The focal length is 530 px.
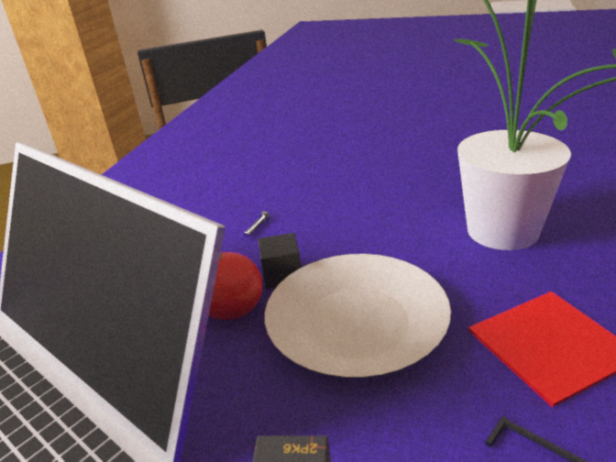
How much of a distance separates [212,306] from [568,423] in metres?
0.339

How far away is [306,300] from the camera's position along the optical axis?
58.1cm

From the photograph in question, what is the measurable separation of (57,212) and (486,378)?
0.431 m

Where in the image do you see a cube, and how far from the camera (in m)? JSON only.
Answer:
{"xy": [279, 258], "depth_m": 0.597}

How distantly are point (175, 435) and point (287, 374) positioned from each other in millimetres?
125

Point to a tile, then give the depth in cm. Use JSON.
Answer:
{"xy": [555, 347], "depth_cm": 49.3}

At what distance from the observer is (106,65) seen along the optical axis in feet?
8.653

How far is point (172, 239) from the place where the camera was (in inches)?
16.14

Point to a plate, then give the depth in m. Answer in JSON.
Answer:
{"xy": [357, 315], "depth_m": 0.558}

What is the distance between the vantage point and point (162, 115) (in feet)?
5.904

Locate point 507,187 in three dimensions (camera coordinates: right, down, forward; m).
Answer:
(0.218, -0.048, 0.579)

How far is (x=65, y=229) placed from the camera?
50.8cm

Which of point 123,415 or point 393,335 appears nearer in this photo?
point 123,415

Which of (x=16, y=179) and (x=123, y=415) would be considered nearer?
(x=123, y=415)

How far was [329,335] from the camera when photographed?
21.12 inches

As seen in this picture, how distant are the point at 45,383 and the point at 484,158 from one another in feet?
1.682

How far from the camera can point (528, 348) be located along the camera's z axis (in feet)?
1.625

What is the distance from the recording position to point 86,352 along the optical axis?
0.489 metres

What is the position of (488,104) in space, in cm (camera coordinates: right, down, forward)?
(35.9, -25.3, 105.7)

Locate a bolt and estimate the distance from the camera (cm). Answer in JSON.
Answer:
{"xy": [257, 224], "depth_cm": 72.8}
